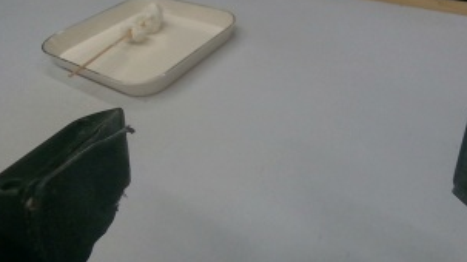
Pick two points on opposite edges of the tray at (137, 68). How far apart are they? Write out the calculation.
Physical size ≈ 15.7 cm
Edge pixels: (81, 74), (221, 9)
Apparent size = √((221 - 81)² + (74 - 9)²) = 154 px
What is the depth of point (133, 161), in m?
0.23
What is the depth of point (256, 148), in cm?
23.0
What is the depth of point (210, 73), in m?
0.30
